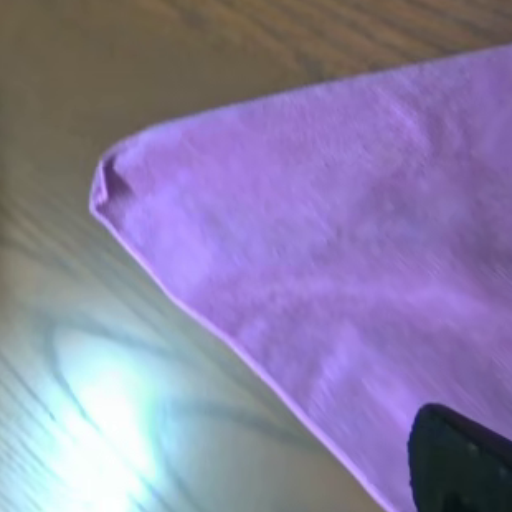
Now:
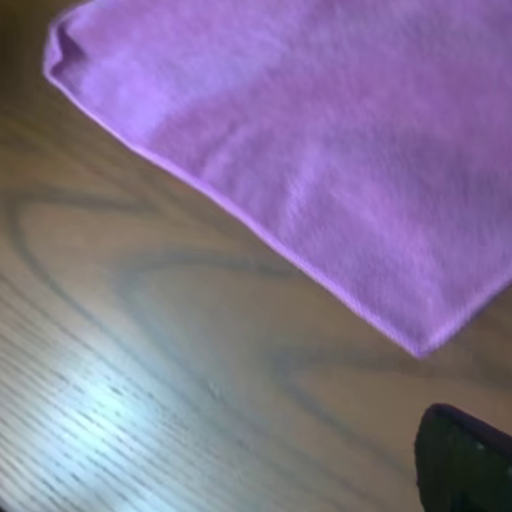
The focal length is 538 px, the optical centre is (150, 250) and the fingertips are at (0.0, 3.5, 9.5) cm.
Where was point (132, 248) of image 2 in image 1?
[163, 391]
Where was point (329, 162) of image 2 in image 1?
[364, 351]
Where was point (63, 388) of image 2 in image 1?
out of view
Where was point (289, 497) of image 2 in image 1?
out of view
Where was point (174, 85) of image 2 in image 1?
[218, 246]
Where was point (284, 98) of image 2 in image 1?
[327, 282]
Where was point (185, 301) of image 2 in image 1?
[211, 455]
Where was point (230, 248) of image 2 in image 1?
[257, 410]
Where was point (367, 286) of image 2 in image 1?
[388, 478]
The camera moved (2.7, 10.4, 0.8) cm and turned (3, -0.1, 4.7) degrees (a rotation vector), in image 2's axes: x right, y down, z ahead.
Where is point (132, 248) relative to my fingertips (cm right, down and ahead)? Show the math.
Match in image 1: (163, 391)
Lens distortion: small
Corrected for the turn = (163, 391) rotated by (-3, 0.1, -4.7) degrees = (177, 420)
Disparity in y = 420 - 248 = 172 px
Pixels from centre = 420 - 250 = 170 px
Depth = (focal length * move down - pixels from centre * move ahead) / disparity = (538 * 10.4 - 170 * 0.8) / 172 = (5595.2 - 136) / 172 = 5459.2 / 172 = 31.7 cm
Right of the camera = (x - centre x) * depth / focal length = (132 - 150) * 31.7 / 538 = -1.1 cm
Down from the camera = (y - centre y) * depth / focal length = (248 - 250) * 31.7 / 538 = -0.1 cm
From the fingertips = (right, down, depth) - fingertips = (-1.1, -0.1, 31.7) - (0.0, 3.5, 9.5) = (-1.1, -3.6, 22.2) cm
Would closing now pinch that exact spot? no
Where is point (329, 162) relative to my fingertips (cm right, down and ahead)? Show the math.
Match in image 1: (364, 351)
Lens distortion: small
Corrected for the turn = (364, 351) rotated by (-3, 0.1, -4.7) degrees = (376, 362)
Disparity in y = 362 - 162 = 200 px
Pixels from centre = 362 - 250 = 112 px
Depth = (focal length * move down - pixels from centre * move ahead) / disparity = (538 * 10.4 - 112 * 0.8) / 200 = (5595.2 - 89.6) / 200 = 5505.6 / 200 = 27.5 cm
Right of the camera = (x - centre x) * depth / focal length = (329 - 150) * 27.5 / 538 = 9.1 cm
Down from the camera = (y - centre y) * depth / focal length = (162 - 250) * 27.5 / 538 = -4.5 cm
From the fingertips = (right, down, depth) - fingertips = (9.1, -4.5, 27.5) - (0.0, 3.5, 9.5) = (9.1, -8.0, 18.0) cm
Would closing now pinch that exact spot? no
